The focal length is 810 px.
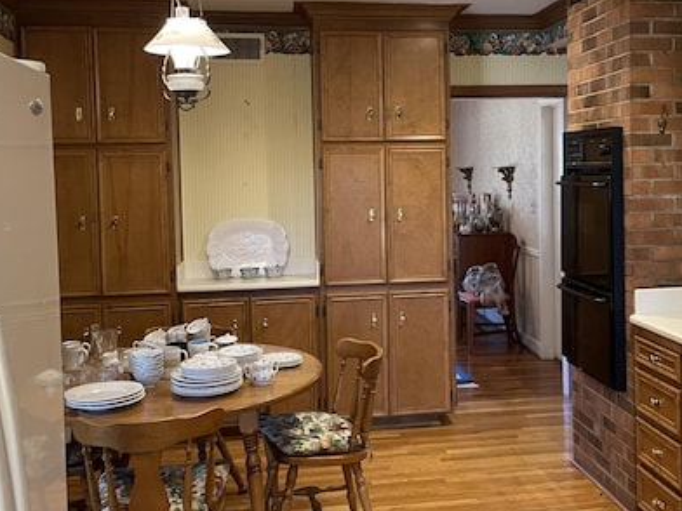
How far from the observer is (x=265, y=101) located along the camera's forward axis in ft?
16.6

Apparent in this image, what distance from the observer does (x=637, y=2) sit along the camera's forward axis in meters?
3.27

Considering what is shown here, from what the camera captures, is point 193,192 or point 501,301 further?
point 501,301

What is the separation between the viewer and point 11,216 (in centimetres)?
112

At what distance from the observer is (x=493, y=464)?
425 centimetres

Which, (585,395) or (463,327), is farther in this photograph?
(463,327)

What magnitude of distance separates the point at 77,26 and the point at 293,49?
125cm

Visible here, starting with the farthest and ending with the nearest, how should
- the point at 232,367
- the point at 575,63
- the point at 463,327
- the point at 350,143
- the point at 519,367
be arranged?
the point at 463,327 > the point at 519,367 > the point at 350,143 > the point at 575,63 > the point at 232,367

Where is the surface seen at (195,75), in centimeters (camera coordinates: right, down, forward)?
(-60, -75, 339)

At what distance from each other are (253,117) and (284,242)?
81 centimetres

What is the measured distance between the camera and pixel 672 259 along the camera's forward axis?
3409 millimetres

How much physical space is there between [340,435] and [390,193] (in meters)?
1.82

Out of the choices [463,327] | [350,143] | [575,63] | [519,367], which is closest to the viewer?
[575,63]

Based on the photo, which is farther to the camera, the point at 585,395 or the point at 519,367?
the point at 519,367

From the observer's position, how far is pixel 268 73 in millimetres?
5037

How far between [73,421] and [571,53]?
111 inches

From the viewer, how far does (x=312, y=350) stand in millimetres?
4814

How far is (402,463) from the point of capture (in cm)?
435

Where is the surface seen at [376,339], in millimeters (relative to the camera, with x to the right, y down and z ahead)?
(215, 497, 4826)

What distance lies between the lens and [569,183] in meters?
3.88

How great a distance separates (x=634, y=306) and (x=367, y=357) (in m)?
1.17

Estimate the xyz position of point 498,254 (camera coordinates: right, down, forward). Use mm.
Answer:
(1372, -7, 6970)

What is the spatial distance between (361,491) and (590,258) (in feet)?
4.78
